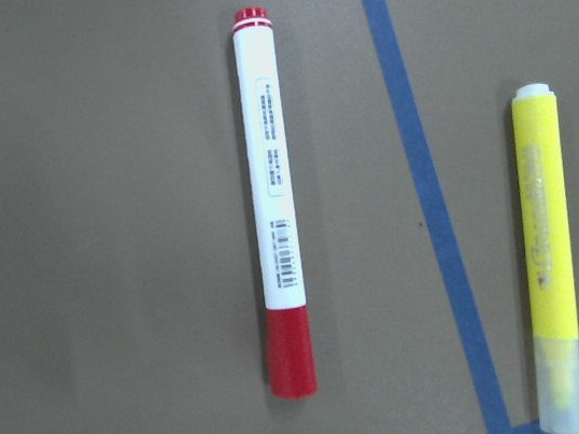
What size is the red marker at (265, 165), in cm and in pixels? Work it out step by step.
Physical size ≈ 15.6 cm
Opposite edges: (246, 7), (295, 397)
Size in pixels = √((295 − 246)² + (397 − 7)²) = 393 px
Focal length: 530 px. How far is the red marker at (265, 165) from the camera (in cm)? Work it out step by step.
Depth = focal length × physical size ÷ size in pixels = 530 × 15.6 ÷ 393 = 21.0 cm
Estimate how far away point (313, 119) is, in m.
0.22
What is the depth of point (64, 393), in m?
0.20
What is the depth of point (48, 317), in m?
0.20
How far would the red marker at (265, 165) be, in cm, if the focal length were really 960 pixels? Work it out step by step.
Depth = focal length × physical size ÷ size in pixels = 960 × 15.6 ÷ 393 = 38.1 cm
